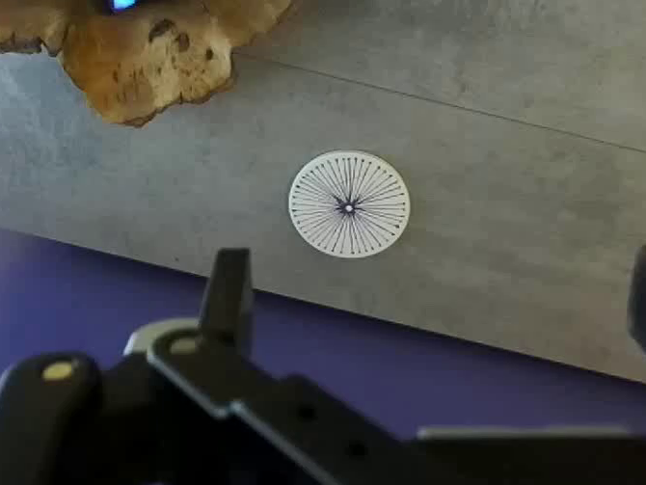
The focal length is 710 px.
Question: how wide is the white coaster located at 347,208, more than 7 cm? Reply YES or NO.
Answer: YES

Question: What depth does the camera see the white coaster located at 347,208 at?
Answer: 61.1 cm

